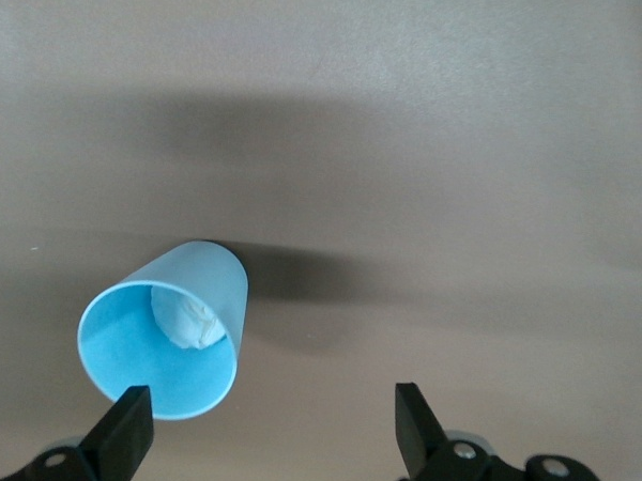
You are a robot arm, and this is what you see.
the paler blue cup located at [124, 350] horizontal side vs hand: left
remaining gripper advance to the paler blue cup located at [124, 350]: 6.1 centimeters
